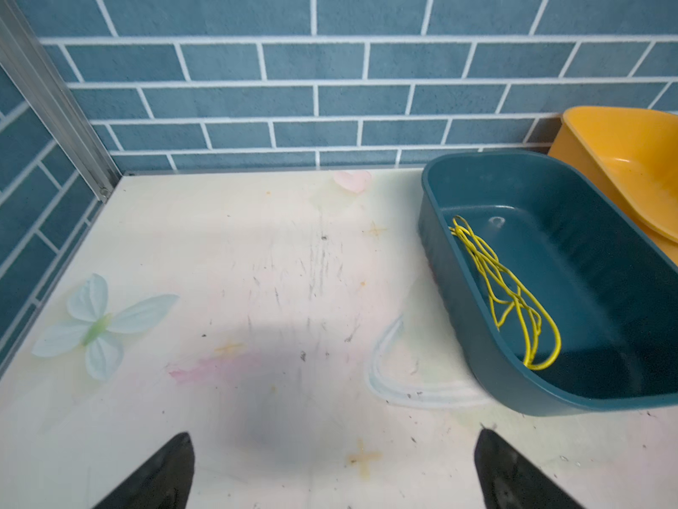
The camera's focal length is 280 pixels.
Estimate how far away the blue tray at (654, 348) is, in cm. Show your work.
Real span ~ 18.6 cm
Opposite edges: (478, 381), (635, 225)
Apparent span = sqrt((635 - 478)**2 + (381 - 225)**2) = 221 px
Distance from the camera = focal length * real span / apparent span = 280 * 18.6 / 221 = 23.6 cm
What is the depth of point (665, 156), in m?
0.373
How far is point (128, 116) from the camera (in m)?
0.378
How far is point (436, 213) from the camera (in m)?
0.250
